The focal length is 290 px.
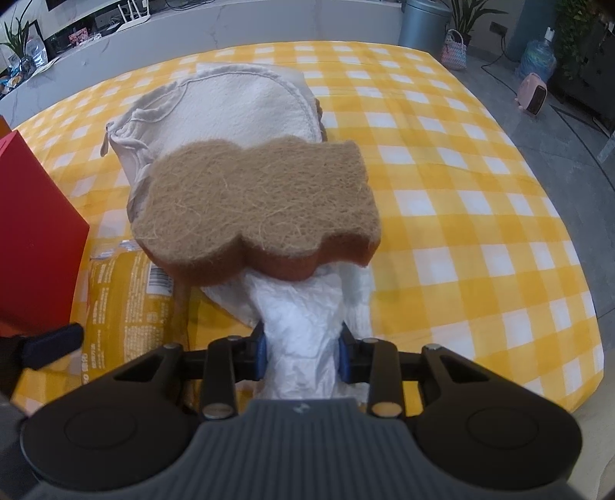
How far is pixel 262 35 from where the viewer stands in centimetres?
116.7

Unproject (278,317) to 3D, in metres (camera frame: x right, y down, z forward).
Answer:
(-0.009, 0.022, 0.108)

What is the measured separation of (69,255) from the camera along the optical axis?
0.175 meters

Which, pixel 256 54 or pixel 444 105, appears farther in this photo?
pixel 256 54

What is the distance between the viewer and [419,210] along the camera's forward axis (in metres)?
0.214

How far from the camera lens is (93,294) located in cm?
14.6

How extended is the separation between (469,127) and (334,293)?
299 millimetres

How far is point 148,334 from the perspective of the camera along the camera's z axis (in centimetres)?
13.6

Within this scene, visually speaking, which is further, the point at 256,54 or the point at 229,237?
the point at 256,54

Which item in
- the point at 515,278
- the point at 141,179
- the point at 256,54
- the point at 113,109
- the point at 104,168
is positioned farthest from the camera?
the point at 256,54

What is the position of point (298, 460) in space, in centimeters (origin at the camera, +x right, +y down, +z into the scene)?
(-0.1, 3.9, 4.6)

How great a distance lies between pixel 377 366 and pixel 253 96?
7.41 inches

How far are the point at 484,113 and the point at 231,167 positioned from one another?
36.3 cm

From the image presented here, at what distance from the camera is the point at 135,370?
2.69 inches

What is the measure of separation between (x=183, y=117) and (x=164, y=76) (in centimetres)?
25.9

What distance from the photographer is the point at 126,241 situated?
0.182 m

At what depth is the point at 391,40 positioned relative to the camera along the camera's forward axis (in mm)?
1209

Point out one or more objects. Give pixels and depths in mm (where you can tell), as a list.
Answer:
- pink heater (532, 94)
- red box (31, 230)
- yellow checked cloth (461, 230): 205 mm
- white drawstring bag (238, 104): 178 mm
- yellow printed packet (127, 299): 143 mm
- crumpled white cloth (299, 299): 112 mm
